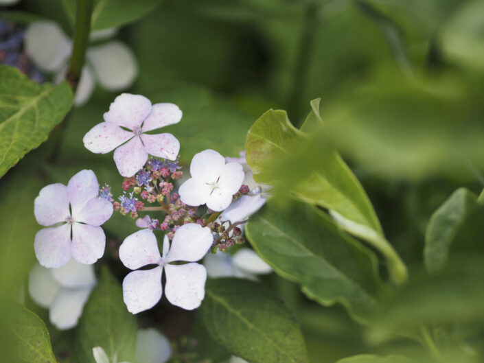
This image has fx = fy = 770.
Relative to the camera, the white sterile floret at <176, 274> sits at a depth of 0.22 m.
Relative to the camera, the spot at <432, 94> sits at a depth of 0.15 m.
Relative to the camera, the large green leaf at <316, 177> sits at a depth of 0.23 m.
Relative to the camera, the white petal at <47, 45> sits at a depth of 0.33 m.
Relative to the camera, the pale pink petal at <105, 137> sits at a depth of 0.23 m.
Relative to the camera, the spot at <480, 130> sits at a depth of 0.16 m.
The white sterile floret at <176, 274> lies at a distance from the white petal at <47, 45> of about 0.15 m.
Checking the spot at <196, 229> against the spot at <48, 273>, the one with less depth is the spot at <196, 229>.
